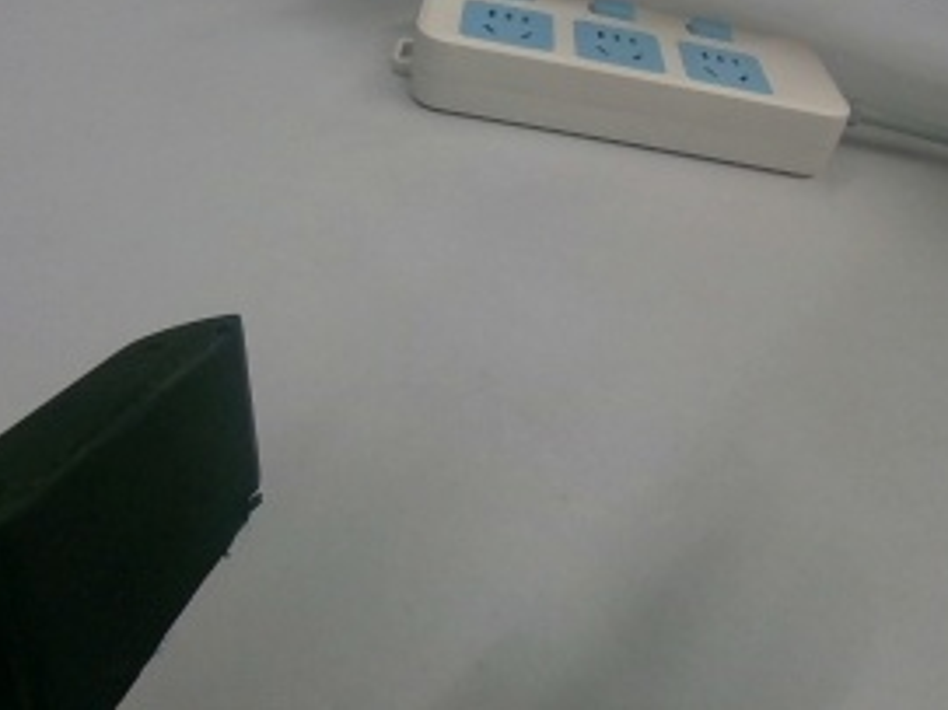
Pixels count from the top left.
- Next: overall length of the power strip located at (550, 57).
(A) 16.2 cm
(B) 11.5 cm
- (A) 16.2 cm
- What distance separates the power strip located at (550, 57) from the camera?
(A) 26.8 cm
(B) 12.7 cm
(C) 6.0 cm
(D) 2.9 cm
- (A) 26.8 cm
